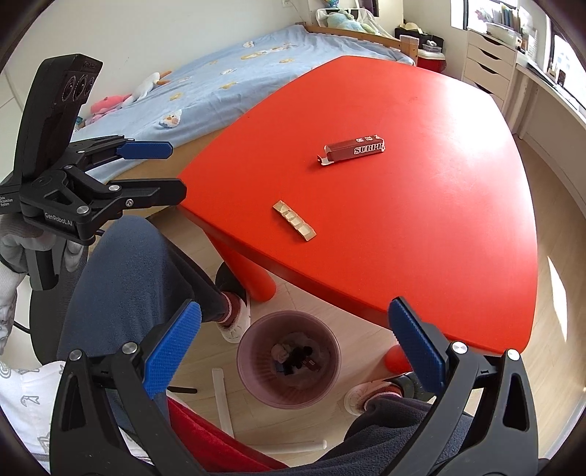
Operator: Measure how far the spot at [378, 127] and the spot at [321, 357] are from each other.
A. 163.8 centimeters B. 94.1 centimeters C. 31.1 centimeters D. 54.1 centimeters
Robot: D
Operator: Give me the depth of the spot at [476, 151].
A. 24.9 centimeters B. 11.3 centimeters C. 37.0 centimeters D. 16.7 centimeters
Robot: A
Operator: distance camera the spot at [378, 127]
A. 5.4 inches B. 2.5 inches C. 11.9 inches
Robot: C
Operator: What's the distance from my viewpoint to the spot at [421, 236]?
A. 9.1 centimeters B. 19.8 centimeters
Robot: B
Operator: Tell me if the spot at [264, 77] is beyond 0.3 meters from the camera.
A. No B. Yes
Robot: B
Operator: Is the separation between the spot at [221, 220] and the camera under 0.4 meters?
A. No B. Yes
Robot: B
